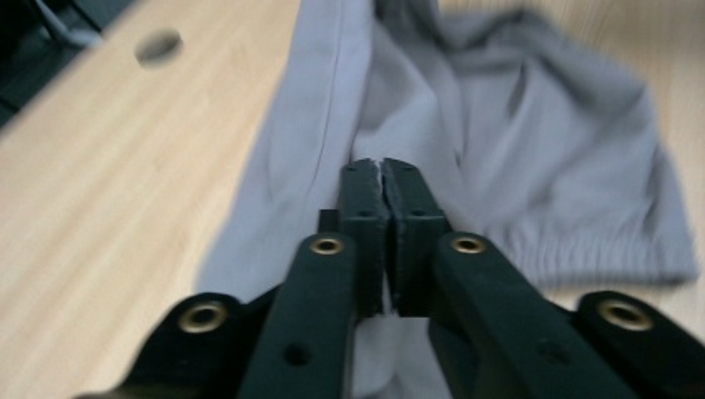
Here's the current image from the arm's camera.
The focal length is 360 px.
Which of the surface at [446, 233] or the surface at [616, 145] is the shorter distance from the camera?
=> the surface at [446, 233]
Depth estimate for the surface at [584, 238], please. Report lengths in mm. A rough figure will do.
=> roughly 213 millimeters
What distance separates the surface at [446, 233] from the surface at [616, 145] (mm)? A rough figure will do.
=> roughly 227 millimeters
